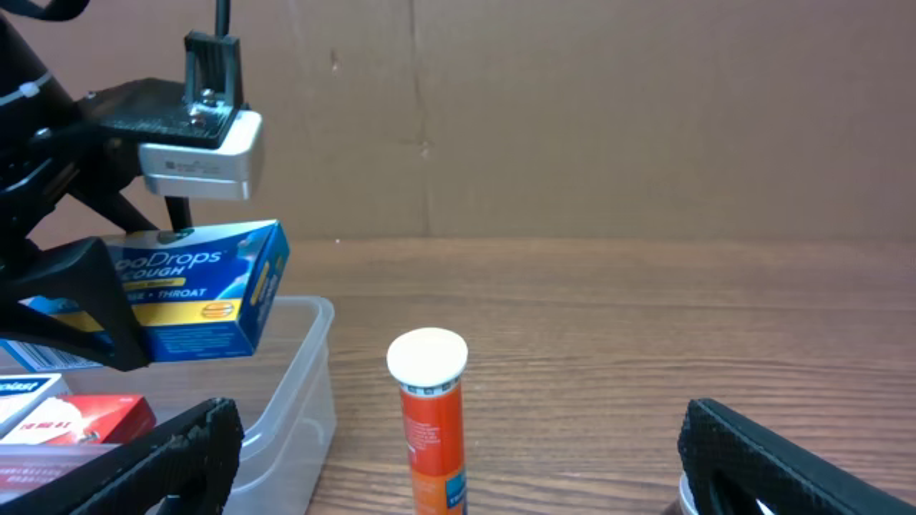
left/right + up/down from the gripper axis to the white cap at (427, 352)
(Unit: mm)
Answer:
12 mm left, 49 mm down
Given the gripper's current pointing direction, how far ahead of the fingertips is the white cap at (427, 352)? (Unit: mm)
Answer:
92 mm
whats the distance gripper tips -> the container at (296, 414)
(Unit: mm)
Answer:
181 mm
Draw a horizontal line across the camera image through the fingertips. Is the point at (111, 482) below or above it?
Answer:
below
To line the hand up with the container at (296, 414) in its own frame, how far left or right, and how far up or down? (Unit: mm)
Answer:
84 mm left, 109 mm down
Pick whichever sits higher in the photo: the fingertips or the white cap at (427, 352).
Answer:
the white cap at (427, 352)
